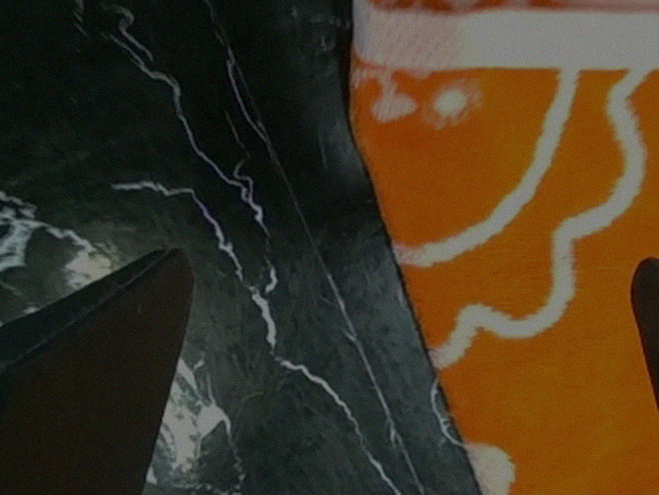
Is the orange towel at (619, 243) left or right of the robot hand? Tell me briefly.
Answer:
Right, judging by the image.
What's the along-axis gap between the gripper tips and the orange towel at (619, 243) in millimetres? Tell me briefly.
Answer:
53 mm.
